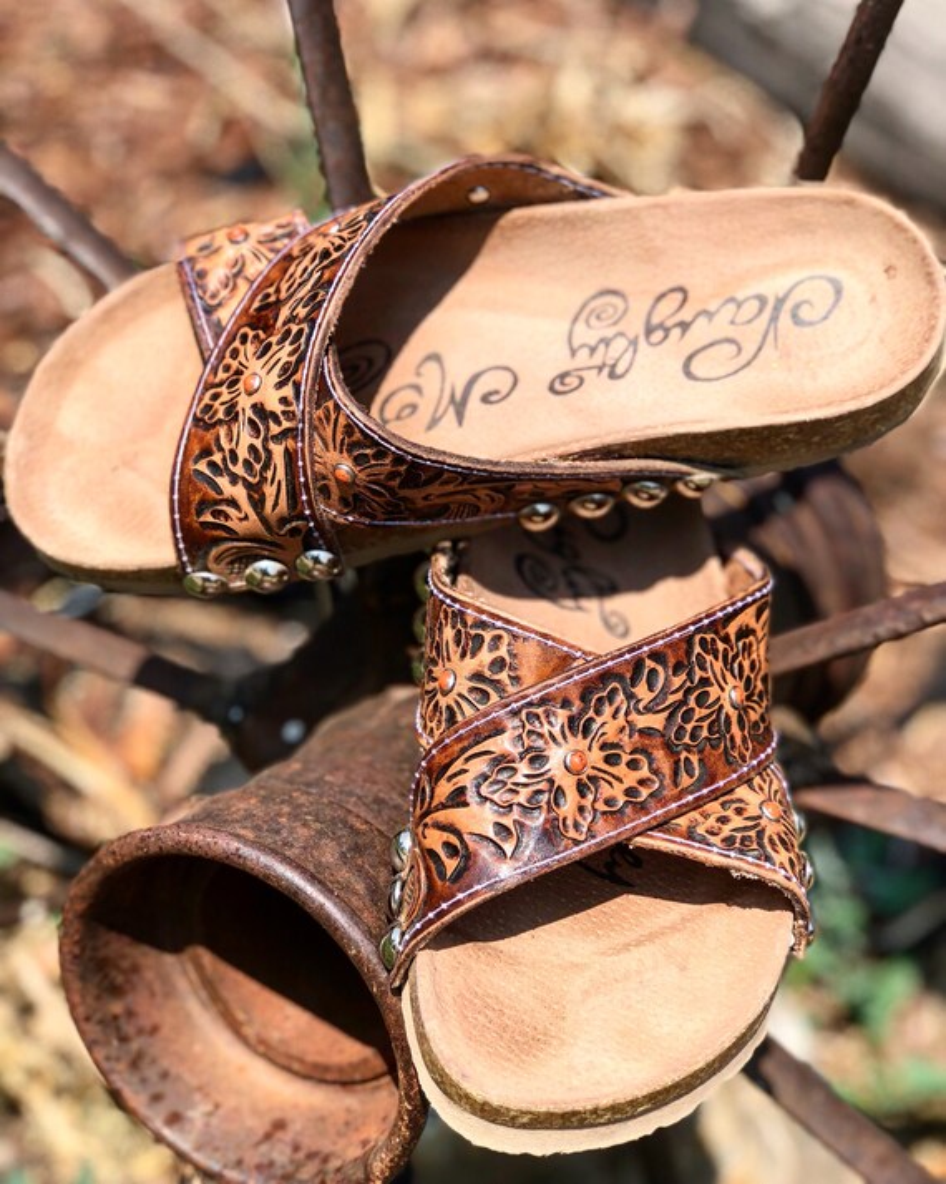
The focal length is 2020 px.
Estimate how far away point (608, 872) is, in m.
0.54
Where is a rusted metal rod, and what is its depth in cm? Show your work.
Pixel: (880, 809)
Opposite edges: (797, 789), (945, 827)
Apparent size = √((945 - 797)² + (827 - 789)²) = 153 px
Real size ≈ 4.5 cm
Depth = focal length × real size / apparent size = 2020 × 4.5 / 153 = 59.4 cm
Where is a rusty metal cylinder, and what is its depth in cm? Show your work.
Pixel: (258, 965)
Opposite edges: (224, 1178), (331, 719)
Apparent size = √((331 - 224)² + (1178 - 719)²) = 471 px
Real size ≈ 13.2 cm
Depth = focal length × real size / apparent size = 2020 × 13.2 / 471 = 56.6 cm
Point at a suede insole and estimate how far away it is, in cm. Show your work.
Pixel: (580, 932)
Opposite edges: (565, 1146), (619, 513)
Apparent size = √((619 - 565)² + (1146 - 513)²) = 635 px
Real size ≈ 16.3 cm
Depth = focal length × real size / apparent size = 2020 × 16.3 / 635 = 51.9 cm
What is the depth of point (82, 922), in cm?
55.0
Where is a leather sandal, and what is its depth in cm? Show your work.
Pixel: (591, 832)
Opposite edges: (561, 1151), (621, 508)
Apparent size = √((621 - 561)² + (1151 - 508)²) = 646 px
Real size ≈ 16.3 cm
Depth = focal length × real size / apparent size = 2020 × 16.3 / 646 = 51.0 cm
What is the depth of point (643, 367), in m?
0.60
